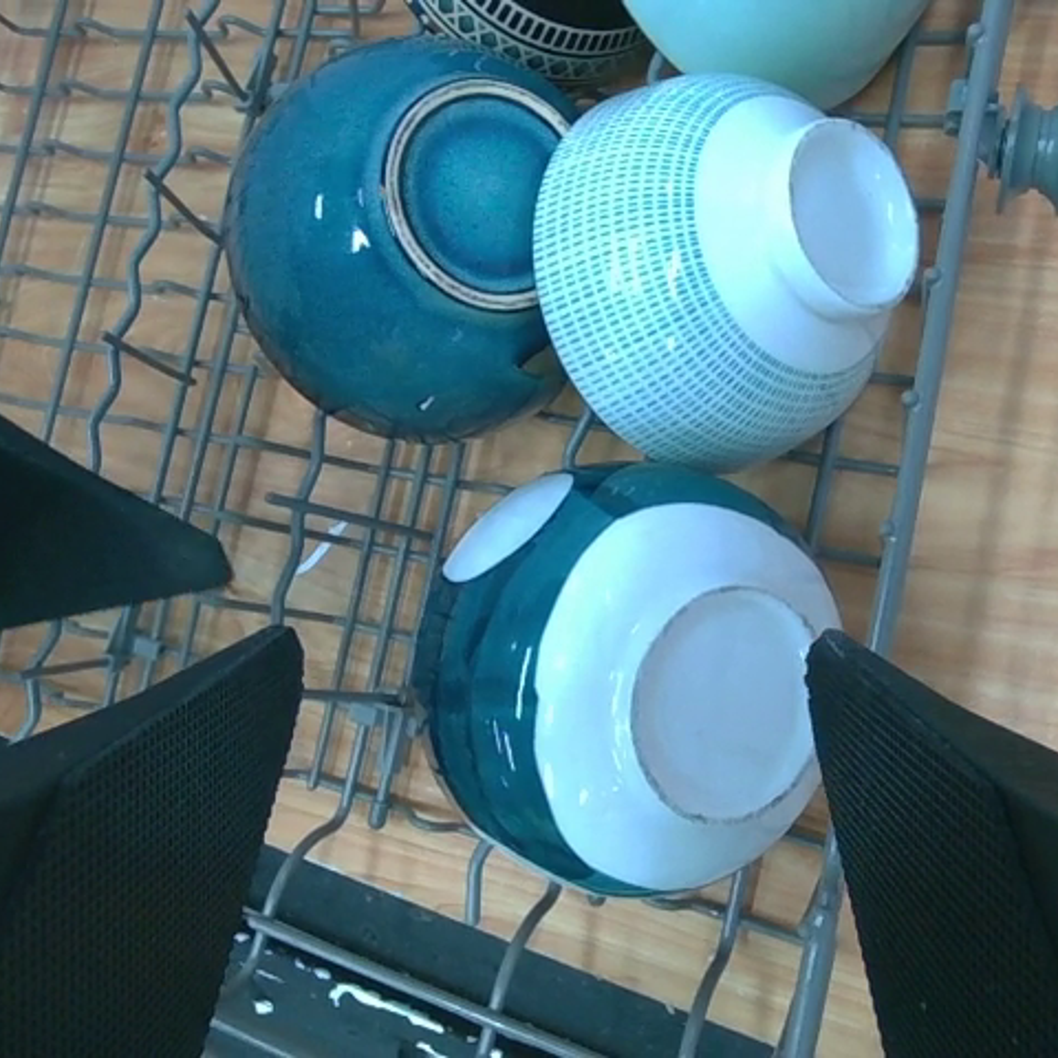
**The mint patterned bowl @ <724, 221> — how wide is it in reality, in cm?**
Roughly 9.5 cm.

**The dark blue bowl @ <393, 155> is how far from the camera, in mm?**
Roughly 235 mm from the viewpoint.

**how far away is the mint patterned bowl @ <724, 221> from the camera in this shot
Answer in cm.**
About 22.0 cm.

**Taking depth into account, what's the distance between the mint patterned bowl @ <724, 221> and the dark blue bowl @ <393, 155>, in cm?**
8.4 cm

